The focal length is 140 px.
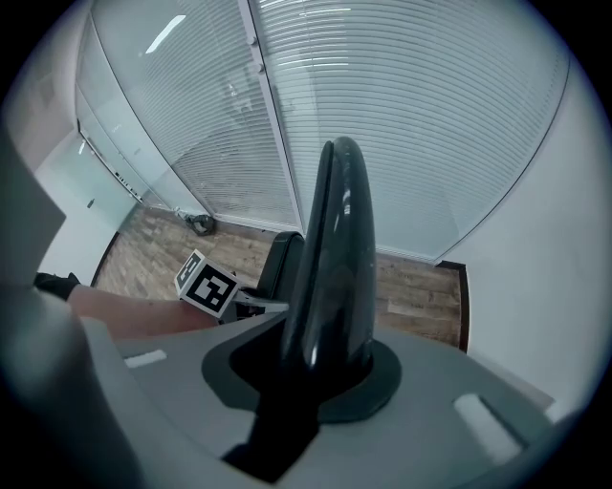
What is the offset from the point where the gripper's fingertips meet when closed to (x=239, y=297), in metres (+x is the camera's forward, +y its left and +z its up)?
(0.101, 0.095, -0.033)

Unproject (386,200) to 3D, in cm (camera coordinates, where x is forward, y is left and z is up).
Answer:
(67.2, -42.6, 22.2)

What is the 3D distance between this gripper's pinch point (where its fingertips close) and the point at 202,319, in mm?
161

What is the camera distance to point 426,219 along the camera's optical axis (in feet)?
2.166

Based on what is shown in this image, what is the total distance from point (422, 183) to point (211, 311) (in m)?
0.831

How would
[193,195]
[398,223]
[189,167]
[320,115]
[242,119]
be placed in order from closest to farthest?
[320,115] → [242,119] → [398,223] → [189,167] → [193,195]

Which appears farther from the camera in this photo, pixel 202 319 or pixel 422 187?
pixel 422 187

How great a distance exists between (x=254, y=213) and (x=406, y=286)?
4.387 ft

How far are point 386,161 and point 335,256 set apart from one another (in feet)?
2.136

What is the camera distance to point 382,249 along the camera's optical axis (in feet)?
3.374

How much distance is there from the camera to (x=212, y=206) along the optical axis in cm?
131.2

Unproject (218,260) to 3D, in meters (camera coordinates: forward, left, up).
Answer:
(1.219, 0.798, -0.162)

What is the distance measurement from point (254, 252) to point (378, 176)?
1.063 meters

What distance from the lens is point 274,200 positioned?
964mm

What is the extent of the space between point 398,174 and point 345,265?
0.685 m

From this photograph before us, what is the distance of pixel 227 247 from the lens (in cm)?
127.4

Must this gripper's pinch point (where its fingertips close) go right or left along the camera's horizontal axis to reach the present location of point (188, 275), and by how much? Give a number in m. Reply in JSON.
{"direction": "left", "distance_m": 0.154}

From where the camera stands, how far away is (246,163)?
2.452ft

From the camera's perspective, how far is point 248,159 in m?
0.715

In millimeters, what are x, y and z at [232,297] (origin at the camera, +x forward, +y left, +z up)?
(197, 108, -83)

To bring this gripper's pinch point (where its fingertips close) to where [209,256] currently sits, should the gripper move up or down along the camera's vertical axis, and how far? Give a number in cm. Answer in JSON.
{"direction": "down", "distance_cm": 8.0}

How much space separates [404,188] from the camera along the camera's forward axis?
1.897ft

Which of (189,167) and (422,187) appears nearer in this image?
(422,187)

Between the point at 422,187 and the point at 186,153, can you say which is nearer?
the point at 422,187

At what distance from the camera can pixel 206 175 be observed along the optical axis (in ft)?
3.008

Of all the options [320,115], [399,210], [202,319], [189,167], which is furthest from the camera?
[189,167]

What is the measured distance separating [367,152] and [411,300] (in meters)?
0.988
